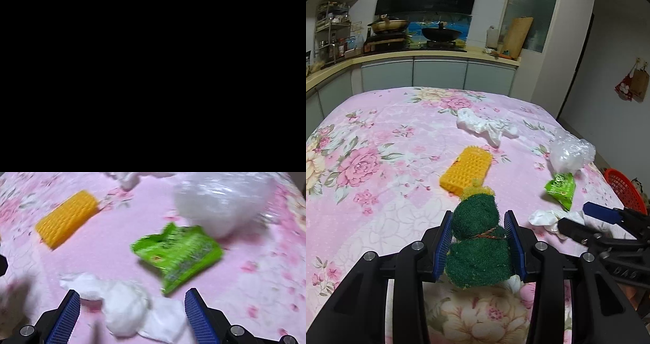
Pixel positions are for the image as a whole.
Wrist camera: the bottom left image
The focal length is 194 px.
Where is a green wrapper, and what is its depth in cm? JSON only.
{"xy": [178, 256], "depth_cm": 14.0}
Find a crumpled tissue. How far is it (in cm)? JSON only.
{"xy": [125, 309], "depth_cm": 12.3}
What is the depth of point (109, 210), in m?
0.228
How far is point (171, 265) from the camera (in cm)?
13.7
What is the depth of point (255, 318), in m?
0.113
